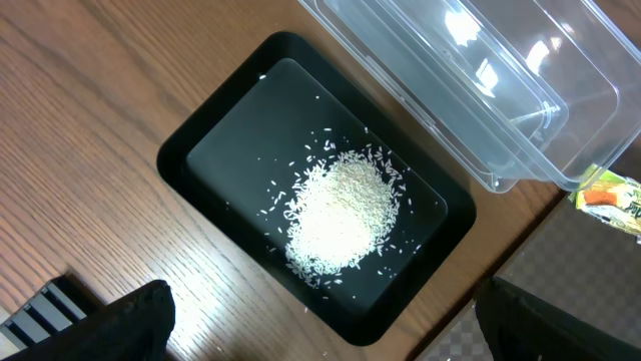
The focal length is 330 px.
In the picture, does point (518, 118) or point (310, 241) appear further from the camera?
point (518, 118)

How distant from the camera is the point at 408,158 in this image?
1.169 feet

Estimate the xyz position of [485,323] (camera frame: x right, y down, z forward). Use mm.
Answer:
(47, 41, 93)

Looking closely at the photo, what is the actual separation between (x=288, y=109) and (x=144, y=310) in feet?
0.945

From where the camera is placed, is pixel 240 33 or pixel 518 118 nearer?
pixel 240 33

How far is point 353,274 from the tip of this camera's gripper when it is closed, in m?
0.261

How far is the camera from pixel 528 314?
73 mm

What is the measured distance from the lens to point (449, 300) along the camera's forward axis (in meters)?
0.357

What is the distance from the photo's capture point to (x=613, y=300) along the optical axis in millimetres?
372

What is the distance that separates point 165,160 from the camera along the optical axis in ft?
1.048

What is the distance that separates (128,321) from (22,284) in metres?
0.356

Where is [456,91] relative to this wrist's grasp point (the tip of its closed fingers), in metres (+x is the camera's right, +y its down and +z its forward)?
(0.115, -0.111, 0.183)

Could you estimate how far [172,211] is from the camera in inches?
13.11

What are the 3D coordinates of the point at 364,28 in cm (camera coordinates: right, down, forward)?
(4.2, -15.7, 33.3)

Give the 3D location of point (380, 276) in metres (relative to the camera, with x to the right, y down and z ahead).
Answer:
(0.061, 0.102, 0.349)

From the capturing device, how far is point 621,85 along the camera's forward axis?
29.9 cm

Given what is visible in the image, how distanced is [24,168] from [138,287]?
0.164 metres

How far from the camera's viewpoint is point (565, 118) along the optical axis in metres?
0.357

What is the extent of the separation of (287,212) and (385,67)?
0.624 ft

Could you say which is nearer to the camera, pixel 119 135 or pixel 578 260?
pixel 119 135

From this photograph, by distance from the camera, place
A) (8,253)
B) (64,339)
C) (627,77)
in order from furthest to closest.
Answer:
(8,253)
(627,77)
(64,339)

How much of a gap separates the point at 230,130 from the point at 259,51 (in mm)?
86

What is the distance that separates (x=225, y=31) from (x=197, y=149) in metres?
0.131

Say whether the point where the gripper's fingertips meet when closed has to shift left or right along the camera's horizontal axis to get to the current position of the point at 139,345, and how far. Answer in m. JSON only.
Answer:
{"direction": "left", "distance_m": 0.045}

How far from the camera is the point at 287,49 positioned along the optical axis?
13.56 inches

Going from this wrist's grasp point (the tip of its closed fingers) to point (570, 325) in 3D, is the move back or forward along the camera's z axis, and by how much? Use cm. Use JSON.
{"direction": "back", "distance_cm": 3.1}

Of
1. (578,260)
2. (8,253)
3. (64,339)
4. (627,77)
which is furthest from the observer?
(578,260)
